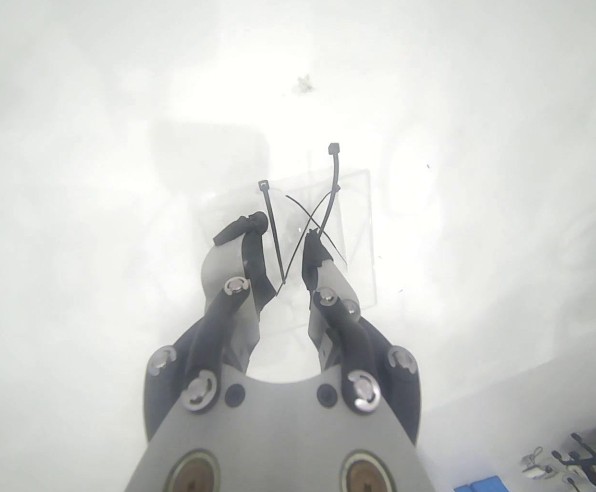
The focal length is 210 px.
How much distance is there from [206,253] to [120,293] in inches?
2.88

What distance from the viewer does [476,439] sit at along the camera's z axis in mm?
403

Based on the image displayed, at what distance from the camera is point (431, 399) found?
0.299 m

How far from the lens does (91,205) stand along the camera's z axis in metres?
0.130

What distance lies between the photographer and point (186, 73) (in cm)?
11.5

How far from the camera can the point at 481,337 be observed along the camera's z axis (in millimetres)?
265

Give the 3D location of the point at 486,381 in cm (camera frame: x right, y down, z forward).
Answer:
(25.3, 18.2, 30.8)

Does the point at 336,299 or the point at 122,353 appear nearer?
the point at 336,299

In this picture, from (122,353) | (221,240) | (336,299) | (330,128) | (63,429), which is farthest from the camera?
(63,429)

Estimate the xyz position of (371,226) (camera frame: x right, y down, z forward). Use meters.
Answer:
(0.059, -0.016, 0.178)

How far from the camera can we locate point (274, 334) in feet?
0.664

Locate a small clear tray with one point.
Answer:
[359, 259]

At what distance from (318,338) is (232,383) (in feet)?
0.126

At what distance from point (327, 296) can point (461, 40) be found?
0.591ft

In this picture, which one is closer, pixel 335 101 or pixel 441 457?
pixel 335 101

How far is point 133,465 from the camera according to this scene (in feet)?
0.787

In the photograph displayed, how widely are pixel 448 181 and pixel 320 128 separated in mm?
113

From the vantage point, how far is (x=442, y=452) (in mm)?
401
